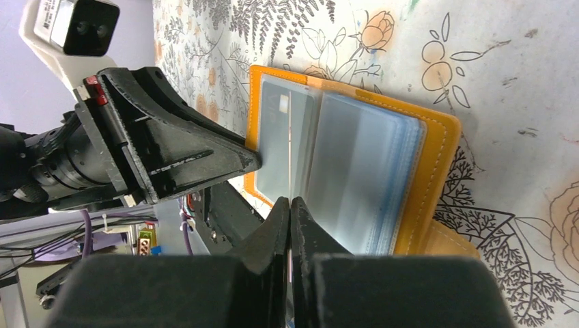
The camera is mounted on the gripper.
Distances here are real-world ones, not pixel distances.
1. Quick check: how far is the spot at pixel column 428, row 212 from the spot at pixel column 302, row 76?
approximately 10.8 centimeters
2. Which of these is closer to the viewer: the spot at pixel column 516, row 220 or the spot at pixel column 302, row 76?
the spot at pixel column 516, row 220
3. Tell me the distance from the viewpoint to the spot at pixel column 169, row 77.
approximately 46.8 centimeters
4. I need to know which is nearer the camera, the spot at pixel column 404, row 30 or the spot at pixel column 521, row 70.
the spot at pixel column 521, row 70
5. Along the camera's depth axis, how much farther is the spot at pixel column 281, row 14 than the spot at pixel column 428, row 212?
approximately 8.1 centimeters
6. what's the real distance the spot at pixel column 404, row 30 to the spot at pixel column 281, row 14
approximately 10.2 centimeters
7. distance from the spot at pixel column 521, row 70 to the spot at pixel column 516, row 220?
approximately 5.1 centimeters
